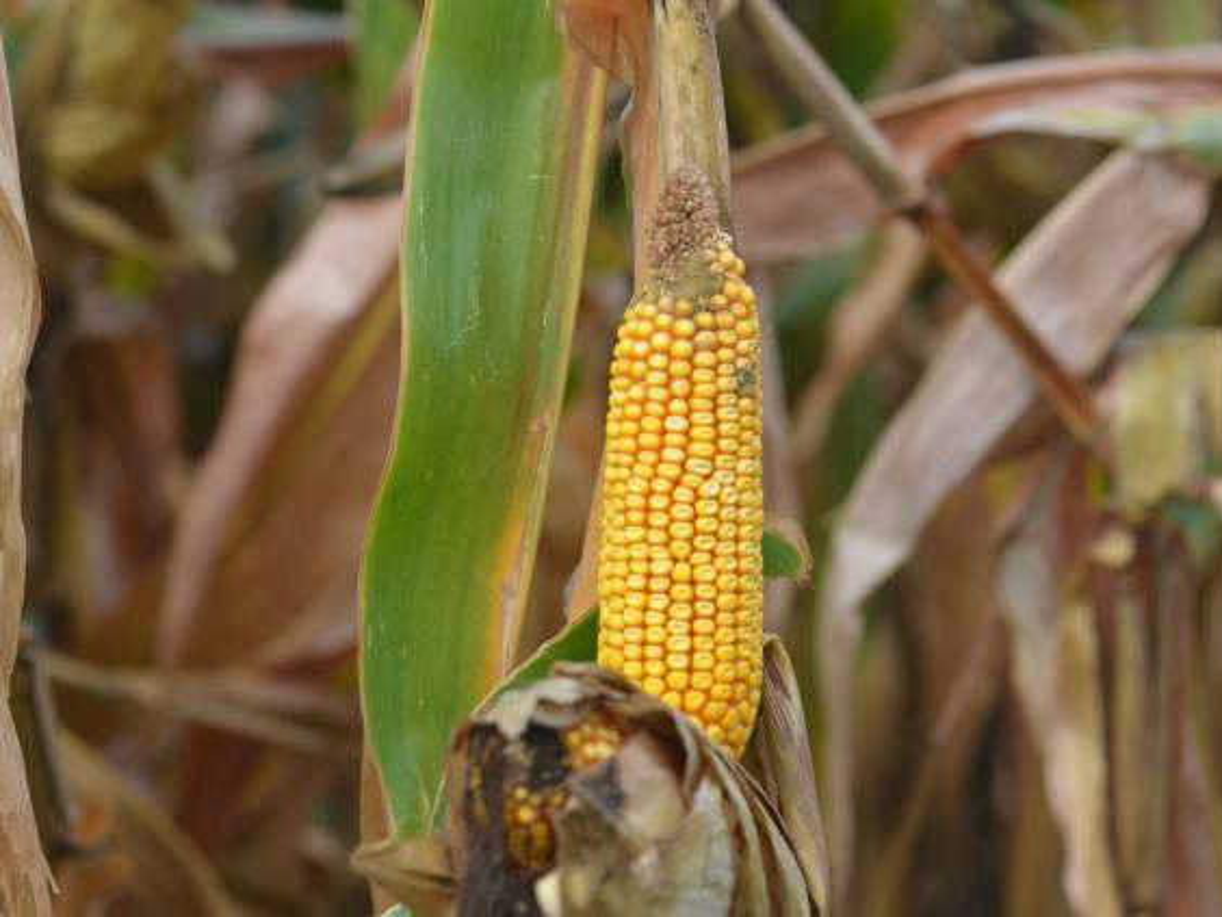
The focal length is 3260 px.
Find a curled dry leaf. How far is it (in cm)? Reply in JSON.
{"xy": [995, 395], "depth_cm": 134.1}
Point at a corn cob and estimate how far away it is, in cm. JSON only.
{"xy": [685, 475], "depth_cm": 82.5}
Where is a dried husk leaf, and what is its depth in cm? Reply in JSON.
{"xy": [1171, 410], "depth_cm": 132.7}
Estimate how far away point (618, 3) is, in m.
0.924
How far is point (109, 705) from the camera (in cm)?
154.5
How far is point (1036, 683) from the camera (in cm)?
134.2
